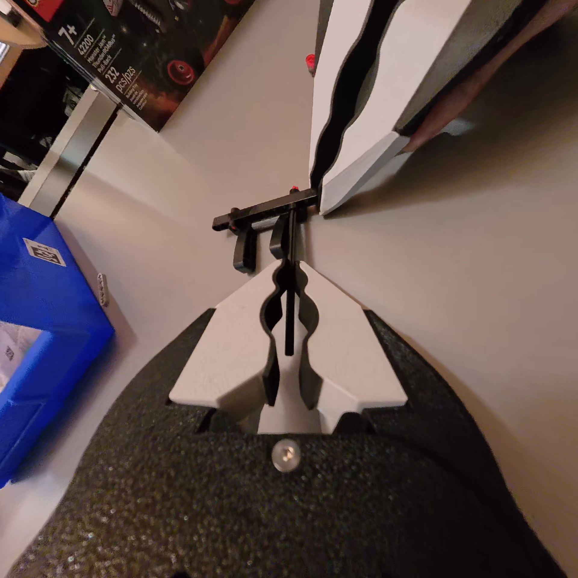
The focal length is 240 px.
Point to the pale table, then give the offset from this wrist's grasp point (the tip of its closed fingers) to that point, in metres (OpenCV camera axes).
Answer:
[438,281], offset (0.077, 0.011, -0.028)

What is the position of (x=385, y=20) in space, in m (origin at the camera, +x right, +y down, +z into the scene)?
(0.040, -0.111, 0.100)

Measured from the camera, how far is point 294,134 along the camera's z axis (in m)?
0.193

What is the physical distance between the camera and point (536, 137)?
0.122 metres

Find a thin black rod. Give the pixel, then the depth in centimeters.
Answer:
(290, 300), 13.9 centimeters

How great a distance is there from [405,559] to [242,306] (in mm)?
78

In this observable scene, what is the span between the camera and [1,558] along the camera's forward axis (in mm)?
209

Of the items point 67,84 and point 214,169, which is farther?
point 67,84

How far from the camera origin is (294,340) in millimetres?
149

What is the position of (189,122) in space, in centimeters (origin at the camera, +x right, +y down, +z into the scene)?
(-10.7, -18.1, 26.3)

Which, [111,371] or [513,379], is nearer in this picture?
[513,379]

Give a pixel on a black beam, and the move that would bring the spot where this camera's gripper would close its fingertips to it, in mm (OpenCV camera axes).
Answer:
(265, 209), offset (-16, -40, 12)

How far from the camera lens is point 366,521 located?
0.042 metres

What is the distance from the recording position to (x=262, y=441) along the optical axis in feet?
0.171

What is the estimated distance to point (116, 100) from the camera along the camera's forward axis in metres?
0.262

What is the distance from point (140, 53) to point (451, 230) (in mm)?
322

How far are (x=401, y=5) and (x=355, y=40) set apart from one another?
0.020 meters

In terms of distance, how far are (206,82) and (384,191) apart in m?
0.256

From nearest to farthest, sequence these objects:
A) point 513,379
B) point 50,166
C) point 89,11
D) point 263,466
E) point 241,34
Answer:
1. point 263,466
2. point 513,379
3. point 89,11
4. point 241,34
5. point 50,166

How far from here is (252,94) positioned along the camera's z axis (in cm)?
22.8
